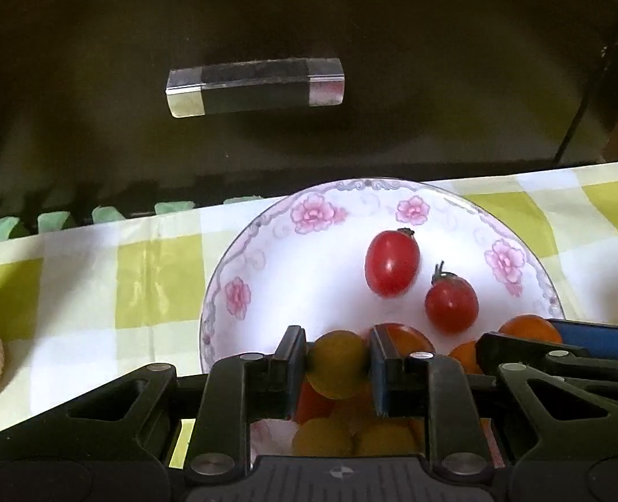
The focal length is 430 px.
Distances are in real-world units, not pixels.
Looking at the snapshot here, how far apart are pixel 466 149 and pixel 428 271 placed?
0.097 meters

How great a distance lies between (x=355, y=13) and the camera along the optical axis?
19.0cm

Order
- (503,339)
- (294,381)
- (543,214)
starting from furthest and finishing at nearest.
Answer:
(543,214) > (503,339) > (294,381)

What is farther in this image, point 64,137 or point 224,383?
point 64,137

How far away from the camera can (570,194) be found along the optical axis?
27.5 cm

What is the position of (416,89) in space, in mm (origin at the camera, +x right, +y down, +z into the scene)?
(62, -94, 232)

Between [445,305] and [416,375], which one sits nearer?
[416,375]

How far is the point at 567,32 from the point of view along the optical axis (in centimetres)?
20.0

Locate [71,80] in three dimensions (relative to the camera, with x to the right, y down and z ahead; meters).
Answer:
(-0.131, -0.091, 0.194)

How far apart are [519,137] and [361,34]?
0.145m

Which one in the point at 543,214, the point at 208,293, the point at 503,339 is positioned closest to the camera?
the point at 503,339

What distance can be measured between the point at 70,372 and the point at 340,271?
164mm

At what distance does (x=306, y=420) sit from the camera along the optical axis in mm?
176

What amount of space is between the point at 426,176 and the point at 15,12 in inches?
11.04

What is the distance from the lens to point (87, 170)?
24.5 cm

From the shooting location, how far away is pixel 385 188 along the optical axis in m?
0.243

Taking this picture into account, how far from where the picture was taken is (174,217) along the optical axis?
0.864ft

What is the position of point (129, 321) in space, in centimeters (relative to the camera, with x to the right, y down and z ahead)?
(-10.2, 4.0, 22.5)

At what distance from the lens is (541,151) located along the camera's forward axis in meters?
0.284

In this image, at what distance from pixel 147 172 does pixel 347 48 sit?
0.143 m

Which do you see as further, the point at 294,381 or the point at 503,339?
the point at 503,339

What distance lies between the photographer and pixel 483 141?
0.271m

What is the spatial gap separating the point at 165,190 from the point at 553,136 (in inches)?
10.96
